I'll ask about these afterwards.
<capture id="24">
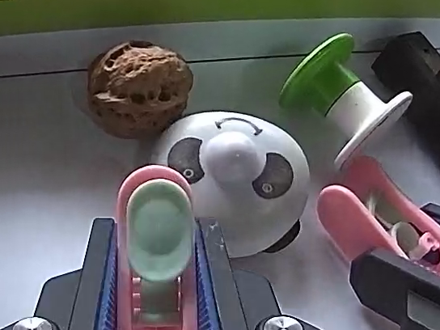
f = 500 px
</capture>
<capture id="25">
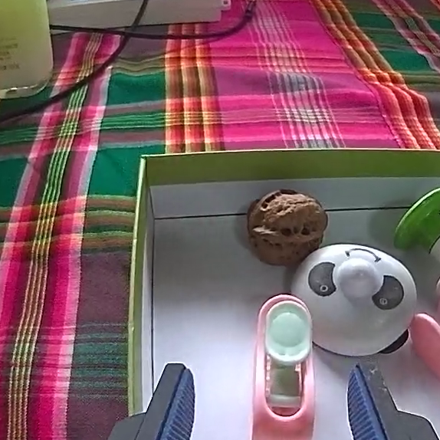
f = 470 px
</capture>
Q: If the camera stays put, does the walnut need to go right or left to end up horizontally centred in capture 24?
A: right
